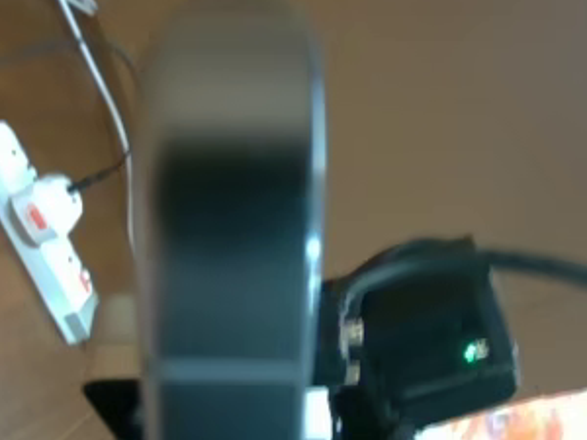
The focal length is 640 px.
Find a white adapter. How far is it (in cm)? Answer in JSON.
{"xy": [36, 204], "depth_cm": 51.6}
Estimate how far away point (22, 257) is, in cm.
55.4
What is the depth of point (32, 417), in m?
0.507
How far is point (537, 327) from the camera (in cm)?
89.0
